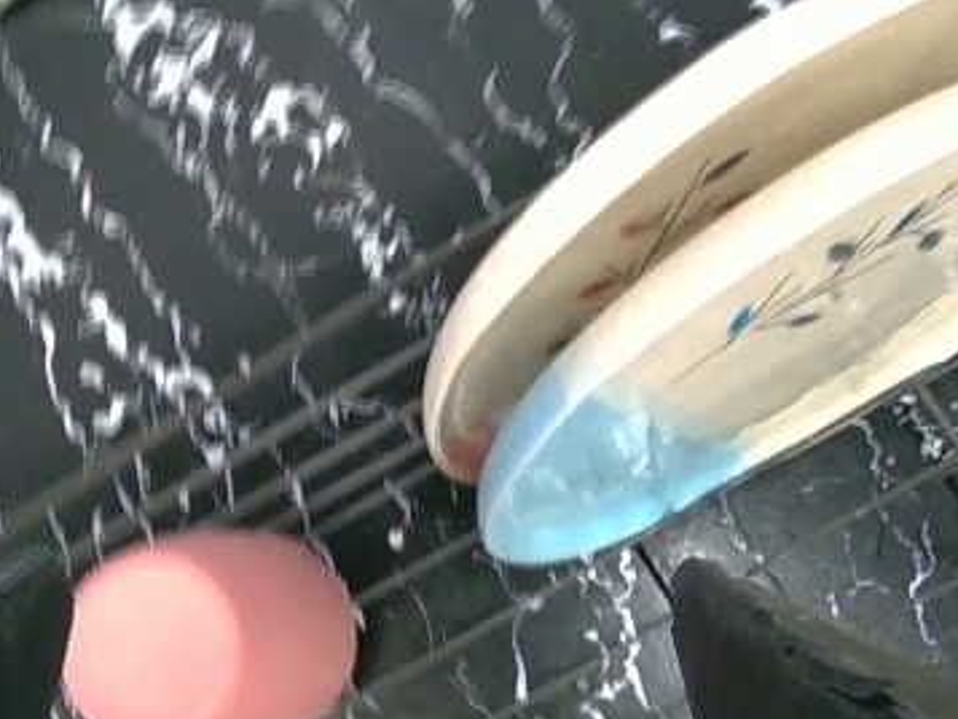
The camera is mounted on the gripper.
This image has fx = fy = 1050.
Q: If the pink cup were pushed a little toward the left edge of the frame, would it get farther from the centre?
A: yes
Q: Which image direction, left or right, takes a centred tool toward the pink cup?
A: left
